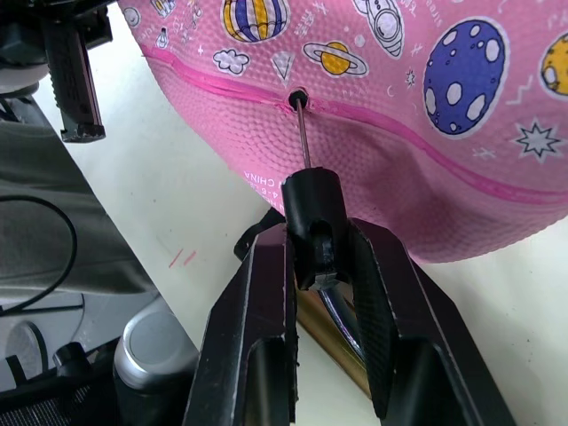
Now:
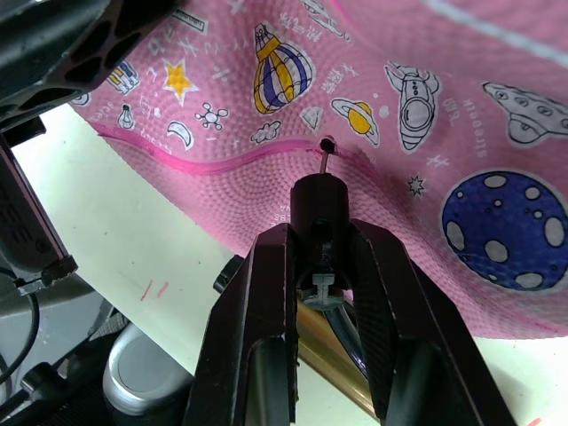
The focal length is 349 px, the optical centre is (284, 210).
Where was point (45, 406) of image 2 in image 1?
[66, 381]
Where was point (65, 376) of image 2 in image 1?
[92, 362]
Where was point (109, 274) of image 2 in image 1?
[149, 239]
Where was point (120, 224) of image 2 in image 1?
[168, 194]
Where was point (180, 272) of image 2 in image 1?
[207, 241]
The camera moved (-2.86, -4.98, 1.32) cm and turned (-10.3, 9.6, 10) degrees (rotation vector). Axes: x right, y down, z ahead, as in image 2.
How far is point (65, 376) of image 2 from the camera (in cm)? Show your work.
Match in image 1: (92, 362)
Lens distortion: small
With the camera's turn undone = (92, 362) rotated by (10.3, -9.6, -10) degrees = (52, 340)
Disparity in y = 340 − 376 = -36 px
Pixels from centre = 340 − 210 = 130 px
Depth = (focal length × move down − pixels from centre × move ahead) / disparity = (349 × (-4.98) − 130 × 1.32) / (-36) = (-1738.02 − 171.6) / (-36) = -1909.62 / (-36) = 53.0 cm
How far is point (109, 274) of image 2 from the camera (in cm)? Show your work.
Match in image 1: (149, 239)
Lens distortion: small
With the camera's turn undone = (149, 239) rotated by (10.3, -9.6, -10) degrees = (80, 206)
Disparity in y = 206 − 274 = -68 px
Pixels from centre = 206 − 210 = -4 px
Depth = (focal length × move down − pixels from centre × move ahead) / disparity = (349 × (-4.98) − (-4) × 1.32) / (-68) = (-1738.02 − (-5.28)) / (-68) = -1732.74 / (-68) = 25.5 cm
